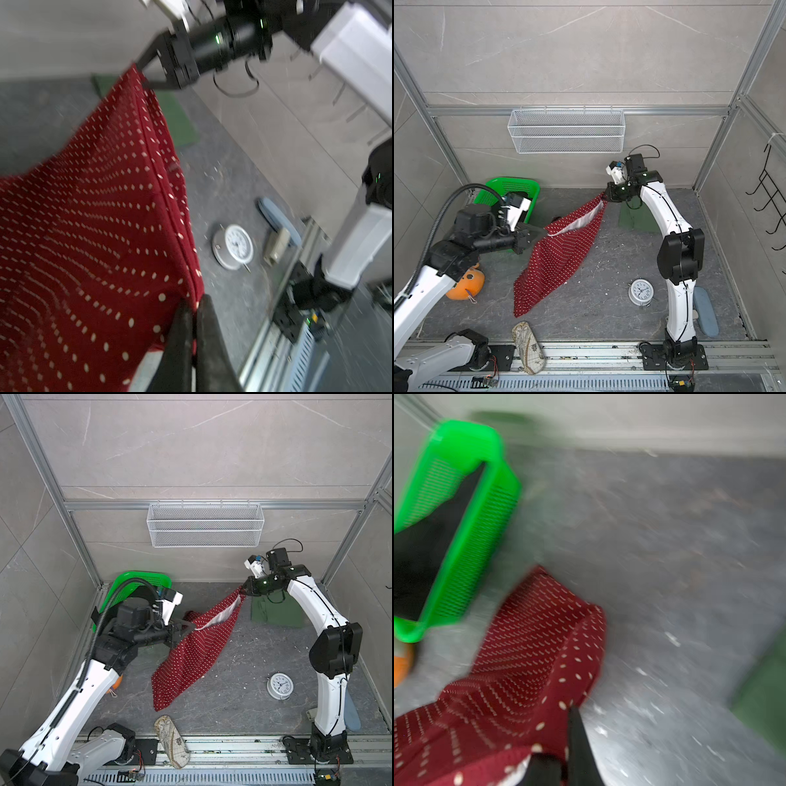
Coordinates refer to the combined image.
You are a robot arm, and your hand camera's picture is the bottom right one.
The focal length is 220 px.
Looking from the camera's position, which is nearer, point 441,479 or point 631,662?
point 631,662

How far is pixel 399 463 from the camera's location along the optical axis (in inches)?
20.43

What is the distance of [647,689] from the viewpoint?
0.272m

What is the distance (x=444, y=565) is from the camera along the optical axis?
0.442 m

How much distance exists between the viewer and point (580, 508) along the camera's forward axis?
350 millimetres

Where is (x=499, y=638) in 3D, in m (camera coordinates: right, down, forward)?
(-0.154, 0.076, 0.353)

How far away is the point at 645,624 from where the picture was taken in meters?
0.284

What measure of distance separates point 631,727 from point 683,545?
21.4 cm

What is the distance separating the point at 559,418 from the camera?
1.208 feet

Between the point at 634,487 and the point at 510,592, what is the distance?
0.255m

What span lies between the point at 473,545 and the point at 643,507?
0.905 feet

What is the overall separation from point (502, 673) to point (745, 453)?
0.405m

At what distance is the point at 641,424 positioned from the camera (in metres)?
0.319

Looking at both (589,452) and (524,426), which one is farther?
(524,426)

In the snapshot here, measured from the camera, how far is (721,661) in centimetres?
24.8

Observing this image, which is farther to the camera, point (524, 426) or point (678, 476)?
point (524, 426)

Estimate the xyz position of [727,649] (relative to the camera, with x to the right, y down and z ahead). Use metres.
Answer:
(0.141, 0.058, 0.248)

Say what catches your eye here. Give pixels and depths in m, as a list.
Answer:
- black skirt [404,570]: 0.447 m
- green basket [478,530]: 0.349 m
